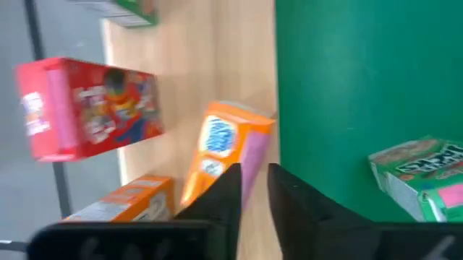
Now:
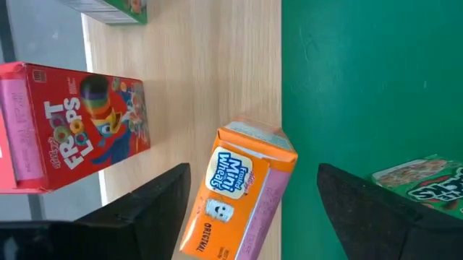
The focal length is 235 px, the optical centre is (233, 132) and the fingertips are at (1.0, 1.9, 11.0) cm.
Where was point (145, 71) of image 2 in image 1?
[157, 67]
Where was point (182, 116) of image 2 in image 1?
[189, 106]
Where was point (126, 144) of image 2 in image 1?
[142, 128]
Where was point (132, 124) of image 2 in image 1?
[146, 111]
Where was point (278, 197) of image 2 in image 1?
[259, 154]
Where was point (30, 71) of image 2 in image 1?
[69, 64]
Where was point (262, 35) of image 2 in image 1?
[257, 33]
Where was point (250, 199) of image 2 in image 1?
[236, 155]
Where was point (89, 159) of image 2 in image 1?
[113, 137]
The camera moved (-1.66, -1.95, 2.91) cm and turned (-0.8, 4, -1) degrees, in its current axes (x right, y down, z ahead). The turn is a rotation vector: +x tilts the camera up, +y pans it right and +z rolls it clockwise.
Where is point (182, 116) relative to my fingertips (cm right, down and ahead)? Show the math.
Same point in image 1: (189, 106)
Lens distortion: small
Without the rotation = (189, 106) rotated by (0.8, -4, 1) degrees = (172, 101)
Disparity in y = 101 - 116 = -15 px
Pixels from centre = 101 - 132 = -31 px
Depth = (focal length * move down - pixels from centre * move ahead) / disparity = (235 * (-1.95) - (-31) * 2.91) / (-15) = (-458.25 - (-90.21)) / (-15) = -368.04 / (-15) = 24.5 cm
Right of the camera = (x - centre x) * depth / focal length = (182 - 233) * 24.5 / 235 = -5.3 cm
Down from the camera = (y - centre y) * depth / focal length = (116 - 132) * 24.5 / 235 = -1.7 cm
From the fingertips = (right, down, depth) - fingertips = (-5.3, -1.7, 24.5) - (1.0, 1.9, 11.0) = (-6.3, -3.6, 13.5) cm
Would the fingertips close on that exact spot? no
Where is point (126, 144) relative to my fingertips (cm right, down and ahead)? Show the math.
Same point in image 1: (142, 128)
Lens distortion: small
Without the rotation = (142, 128) rotated by (0.8, -4, 1) degrees = (123, 123)
Disparity in y = 123 - 144 = -21 px
Pixels from centre = 123 - 132 = -9 px
Depth = (focal length * move down - pixels from centre * move ahead) / disparity = (235 * (-1.95) - (-9) * 2.91) / (-21) = (-458.25 - (-26.19)) / (-21) = -432.06 / (-21) = 20.6 cm
Right of the camera = (x - centre x) * depth / focal length = (126 - 233) * 20.6 / 235 = -9.4 cm
Down from the camera = (y - centre y) * depth / focal length = (144 - 132) * 20.6 / 235 = 1.1 cm
From the fingertips = (right, down, depth) - fingertips = (-9.4, 1.1, 20.6) - (1.0, 1.9, 11.0) = (-10.4, -0.8, 9.6) cm
Would the fingertips close on that exact spot? no
